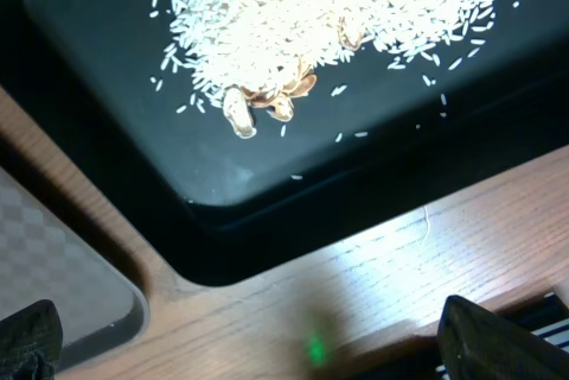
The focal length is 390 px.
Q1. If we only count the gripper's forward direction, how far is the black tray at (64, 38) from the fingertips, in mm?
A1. 123 mm

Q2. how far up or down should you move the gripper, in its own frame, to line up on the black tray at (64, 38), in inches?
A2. 2.4 in up

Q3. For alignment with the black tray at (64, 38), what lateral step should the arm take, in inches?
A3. 3.3 in left

